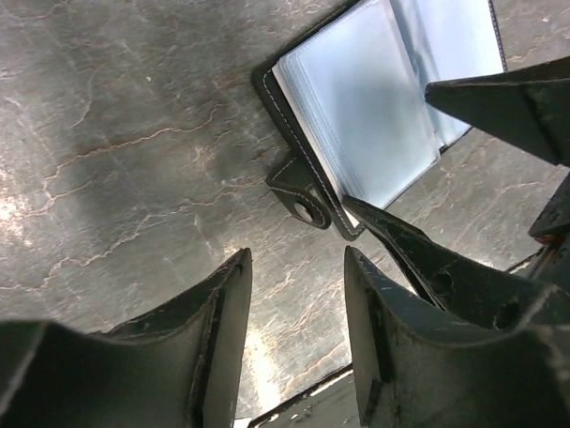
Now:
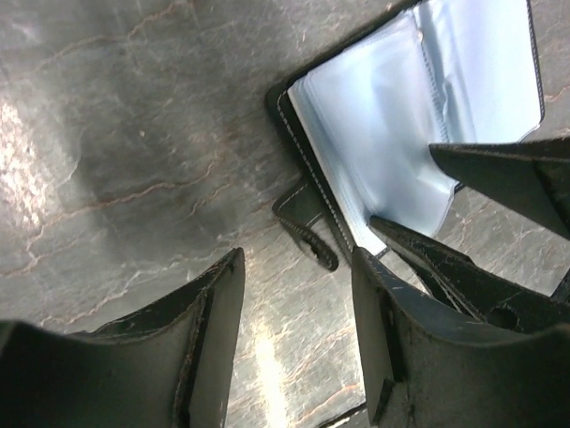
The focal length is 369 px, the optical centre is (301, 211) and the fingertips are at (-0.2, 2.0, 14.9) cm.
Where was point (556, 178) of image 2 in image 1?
[541, 101]
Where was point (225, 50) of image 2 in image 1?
[222, 1]
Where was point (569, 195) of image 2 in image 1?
[555, 117]
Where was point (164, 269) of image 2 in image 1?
[173, 213]
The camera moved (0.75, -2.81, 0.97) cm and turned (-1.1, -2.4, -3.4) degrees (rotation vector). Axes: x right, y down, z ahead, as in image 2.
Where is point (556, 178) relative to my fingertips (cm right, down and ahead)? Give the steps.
In image 1: (541, 101)
Lens distortion: small
Corrected for the turn = (541, 101) rotated by (1.1, 2.4, 3.4) degrees = (572, 105)
Parallax in y = 105 - 178 = -73 px
Pixels from centre = 105 - 211 = -106 px
Depth = (focal length × move down - pixels from centre × move ahead) / parallax = (369 × (-2.81) - (-106) × 0.97) / (-73) = (-1036.89 - (-102.82)) / (-73) = -934.07 / (-73) = 12.8 cm
Right of the camera ≈ 9.0 cm
Down from the camera ≈ -1.1 cm
From the fingertips = (right, down, depth) - fingertips = (9.0, -1.1, 12.8) - (-0.2, 2.0, 14.9) = (9.2, -3.1, -2.1) cm
If I closed now, would that point be between the fingertips? no
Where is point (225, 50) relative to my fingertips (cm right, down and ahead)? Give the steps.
In image 1: (222, 1)
Lens distortion: small
Corrected for the turn = (222, 1) rotated by (1.1, 2.4, 3.4) degrees = (250, -11)
Parallax in y = -11 - 50 = -61 px
Pixels from centre = -11 - 211 = -222 px
Depth = (focal length × move down - pixels from centre × move ahead) / parallax = (369 × (-2.81) - (-222) × 0.97) / (-61) = (-1036.89 - (-215.34)) / (-61) = -821.55 / (-61) = 13.5 cm
Right of the camera = (x - centre x) × depth / focal length = (225 - 301) × 13.5 / 369 = -2.8 cm
Down from the camera = (y - centre y) × depth / focal length = (50 - 211) × 13.5 / 369 = -5.9 cm
From the fingertips = (right, down, depth) - fingertips = (-2.8, -5.9, 13.5) - (-0.2, 2.0, 14.9) = (-2.6, -7.9, -1.4) cm
If I closed now, would that point be between the fingertips? no
